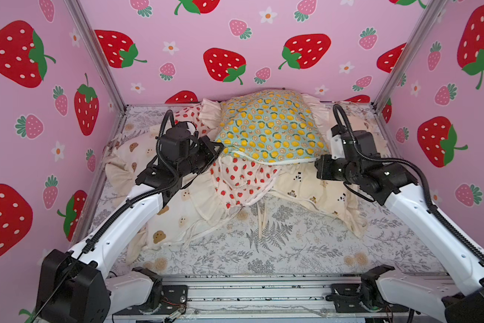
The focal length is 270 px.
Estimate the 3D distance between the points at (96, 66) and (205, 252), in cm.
80.6
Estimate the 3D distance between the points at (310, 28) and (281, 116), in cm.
36.4
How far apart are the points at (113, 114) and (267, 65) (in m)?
0.721
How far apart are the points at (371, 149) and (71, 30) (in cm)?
99.2
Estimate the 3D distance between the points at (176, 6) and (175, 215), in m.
0.703
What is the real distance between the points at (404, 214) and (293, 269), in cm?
42.5
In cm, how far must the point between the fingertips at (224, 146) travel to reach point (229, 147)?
1.4
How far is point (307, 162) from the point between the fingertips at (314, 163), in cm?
2.0
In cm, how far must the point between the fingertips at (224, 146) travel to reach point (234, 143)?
3.2
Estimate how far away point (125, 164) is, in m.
1.006
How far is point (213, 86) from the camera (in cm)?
119.5
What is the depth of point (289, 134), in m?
0.864
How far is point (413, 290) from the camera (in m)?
0.548
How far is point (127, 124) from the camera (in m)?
1.183
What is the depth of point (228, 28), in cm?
99.9
